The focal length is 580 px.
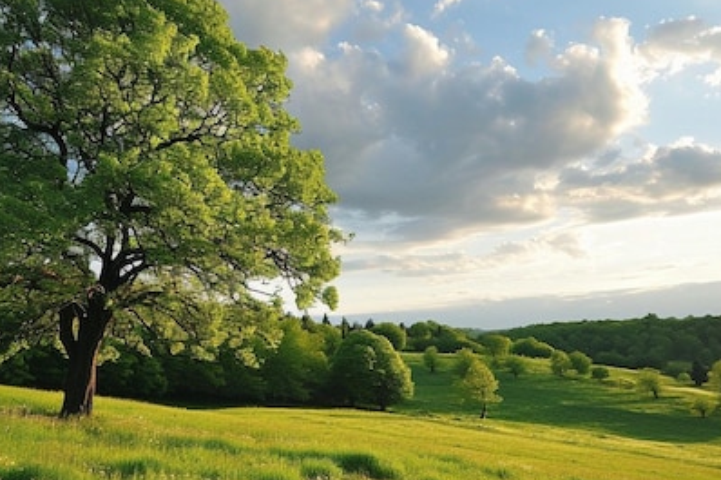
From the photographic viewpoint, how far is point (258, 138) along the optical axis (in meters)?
19.3

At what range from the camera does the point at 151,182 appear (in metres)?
15.9

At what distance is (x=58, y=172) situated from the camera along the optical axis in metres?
17.5

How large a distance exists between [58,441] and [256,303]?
8338 millimetres

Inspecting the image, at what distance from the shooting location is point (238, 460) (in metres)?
13.3

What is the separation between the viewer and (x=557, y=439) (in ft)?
187

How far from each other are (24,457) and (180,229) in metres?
8.16

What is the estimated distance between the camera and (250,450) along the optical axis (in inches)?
639

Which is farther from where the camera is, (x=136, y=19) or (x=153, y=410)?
(x=153, y=410)

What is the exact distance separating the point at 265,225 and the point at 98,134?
648 cm

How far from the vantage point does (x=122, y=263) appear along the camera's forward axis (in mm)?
20023

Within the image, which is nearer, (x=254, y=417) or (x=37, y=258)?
(x=37, y=258)

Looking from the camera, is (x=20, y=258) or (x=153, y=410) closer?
(x=20, y=258)

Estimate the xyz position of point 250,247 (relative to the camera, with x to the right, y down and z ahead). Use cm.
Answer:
(-358, 23, 1838)

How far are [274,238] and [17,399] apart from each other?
64.7ft

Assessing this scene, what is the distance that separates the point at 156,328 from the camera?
70.4ft

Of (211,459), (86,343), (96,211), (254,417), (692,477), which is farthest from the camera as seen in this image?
(254,417)

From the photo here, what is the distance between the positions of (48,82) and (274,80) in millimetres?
7754

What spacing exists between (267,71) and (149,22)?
4.92 meters

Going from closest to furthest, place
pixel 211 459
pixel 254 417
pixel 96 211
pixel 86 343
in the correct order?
pixel 211 459
pixel 96 211
pixel 86 343
pixel 254 417

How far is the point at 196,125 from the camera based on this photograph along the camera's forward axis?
1964 centimetres

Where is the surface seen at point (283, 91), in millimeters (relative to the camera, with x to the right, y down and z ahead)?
(-2961, -5620, 21638)

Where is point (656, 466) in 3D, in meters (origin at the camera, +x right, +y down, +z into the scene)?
(19.13, 14.74, 38.96)
